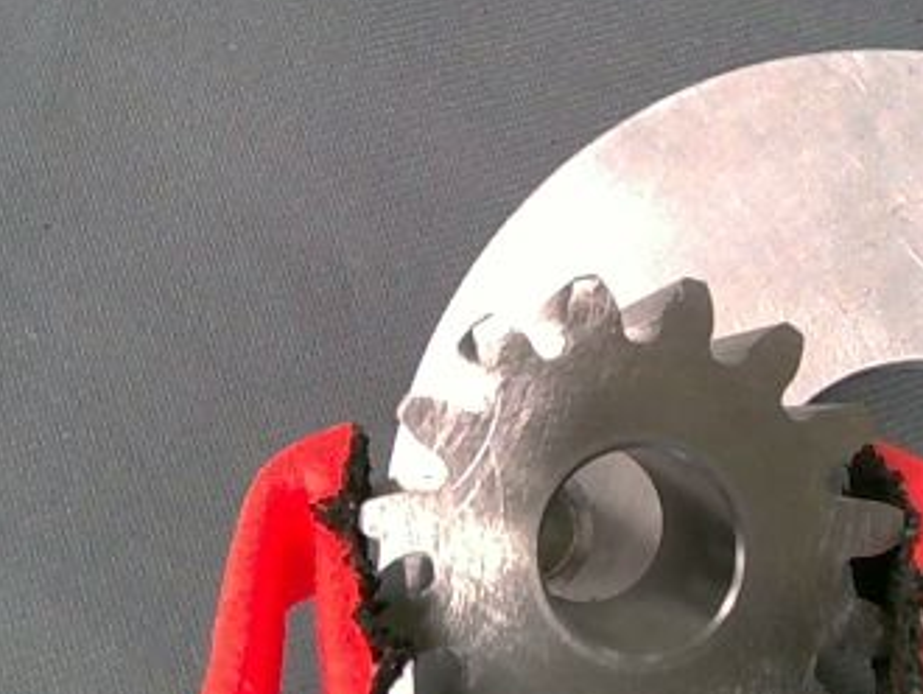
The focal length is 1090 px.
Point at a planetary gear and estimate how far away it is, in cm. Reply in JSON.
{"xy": [625, 591], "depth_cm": 8.8}
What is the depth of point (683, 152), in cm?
14.3
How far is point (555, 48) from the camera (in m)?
0.154
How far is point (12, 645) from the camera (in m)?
0.129
